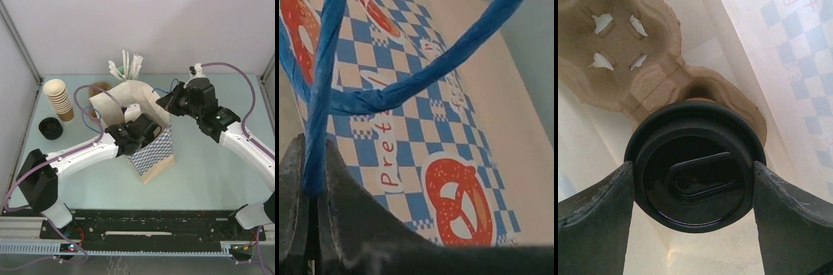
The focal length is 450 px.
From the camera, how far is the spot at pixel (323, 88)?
10.3 cm
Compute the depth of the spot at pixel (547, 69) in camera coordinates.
39.3 cm
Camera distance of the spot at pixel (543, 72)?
39.5 cm
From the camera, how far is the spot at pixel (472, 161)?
24.8 cm
